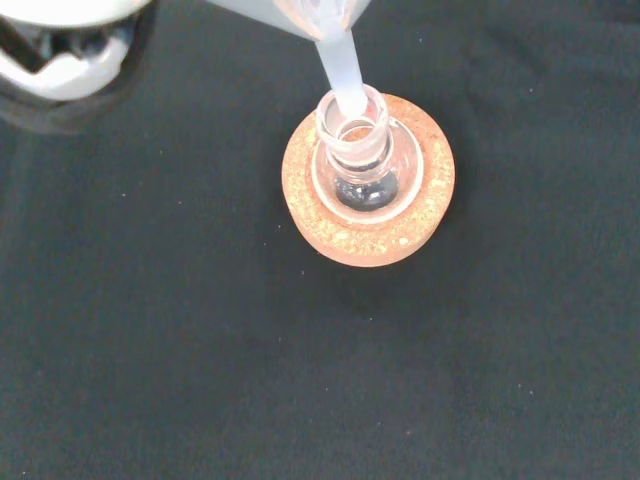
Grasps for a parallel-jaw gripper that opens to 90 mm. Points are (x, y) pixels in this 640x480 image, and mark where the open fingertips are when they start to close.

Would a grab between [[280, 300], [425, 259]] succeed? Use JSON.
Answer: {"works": false, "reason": "finger_hits_object"}

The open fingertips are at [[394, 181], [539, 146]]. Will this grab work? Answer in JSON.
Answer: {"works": false, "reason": "finger_hits_object"}

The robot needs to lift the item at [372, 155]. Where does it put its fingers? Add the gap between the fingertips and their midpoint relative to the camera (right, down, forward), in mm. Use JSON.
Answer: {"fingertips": [[262, 156], [448, 108]], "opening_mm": 69, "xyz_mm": [12, -39, 221]}

